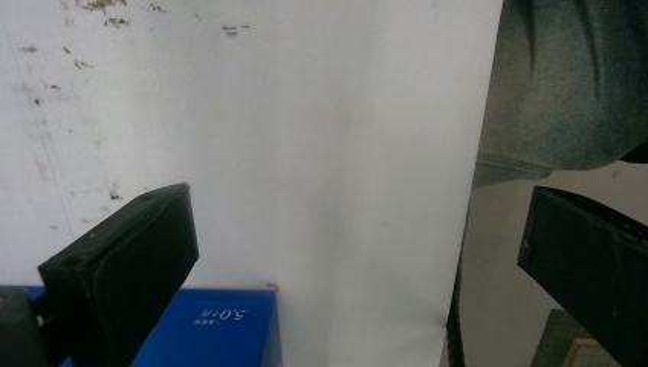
the blue box at (x=217, y=328) camera range (cm): 23.0
the spot at (x=506, y=136) camera range (cm): 30.6
estimated depth of the spot at (x=621, y=16) (cm): 27.7
the spot at (x=462, y=107)/the spot at (x=277, y=331) closer to camera: spot at (x=462, y=107)
the spot at (x=628, y=35) z distance from camera (cm): 27.8
closer: the spot at (x=9, y=187) or the spot at (x=557, y=68): spot at (x=9, y=187)
